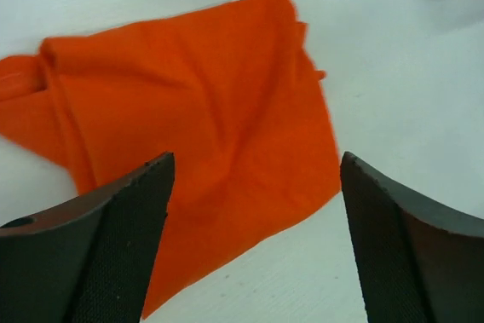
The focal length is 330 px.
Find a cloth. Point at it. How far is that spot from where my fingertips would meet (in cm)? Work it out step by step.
Where the fingertips would meet: at (253, 176), depth ~ 14.8 cm
Cloth: at (214, 86), depth ~ 25.6 cm
Forward = object depth - fingertip depth = 25.6 - 14.8 = 10.8 cm
Right of the fingertips ~ -3.6 cm
Down from the fingertips ~ -5.1 cm
Straight-line distance = sqrt(forward**2 + right**2 + down**2) = sqrt(10.8**2 + (-3.6)**2 + (-5.1)**2) = 12.5 cm
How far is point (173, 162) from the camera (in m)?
0.15
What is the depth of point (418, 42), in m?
0.43
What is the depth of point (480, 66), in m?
0.49
